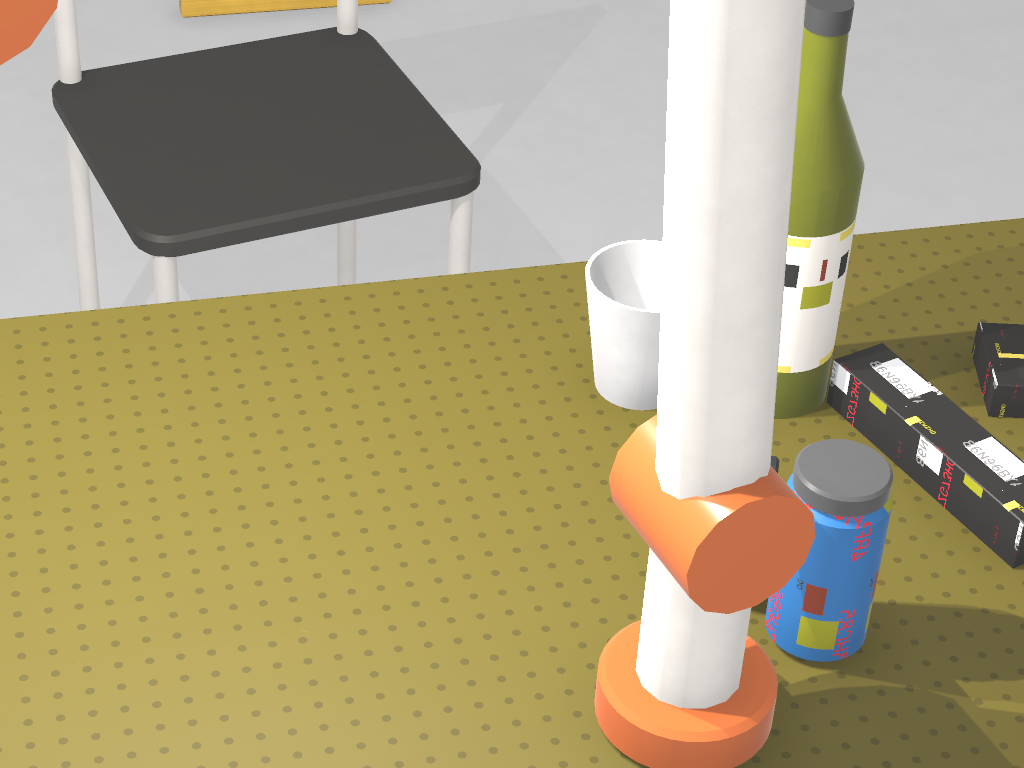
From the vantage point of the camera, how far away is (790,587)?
128.5 centimetres

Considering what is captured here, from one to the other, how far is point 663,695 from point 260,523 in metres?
0.307

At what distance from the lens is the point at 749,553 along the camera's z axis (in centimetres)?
114.7

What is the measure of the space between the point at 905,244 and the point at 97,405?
2.087 ft

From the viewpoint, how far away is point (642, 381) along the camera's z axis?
1.485 metres

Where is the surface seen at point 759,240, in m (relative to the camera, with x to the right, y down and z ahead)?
(0.118, -0.068, 1.035)

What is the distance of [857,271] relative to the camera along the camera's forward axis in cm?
165.6

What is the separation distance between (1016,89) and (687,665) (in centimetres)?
282.0

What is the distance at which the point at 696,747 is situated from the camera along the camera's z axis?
3.994ft

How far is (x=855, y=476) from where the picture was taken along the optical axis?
1.250 metres

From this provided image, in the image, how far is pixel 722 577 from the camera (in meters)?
1.148

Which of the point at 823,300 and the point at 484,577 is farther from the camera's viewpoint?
the point at 823,300

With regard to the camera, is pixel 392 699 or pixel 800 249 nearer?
pixel 392 699

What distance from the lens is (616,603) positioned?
1.347 meters

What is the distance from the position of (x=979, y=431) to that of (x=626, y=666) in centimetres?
33.4

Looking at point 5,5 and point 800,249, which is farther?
point 800,249

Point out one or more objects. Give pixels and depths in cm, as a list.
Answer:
- cup (625, 326): 145.3 cm

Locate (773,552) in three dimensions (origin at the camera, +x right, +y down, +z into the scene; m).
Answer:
(0.139, 0.090, 1.155)
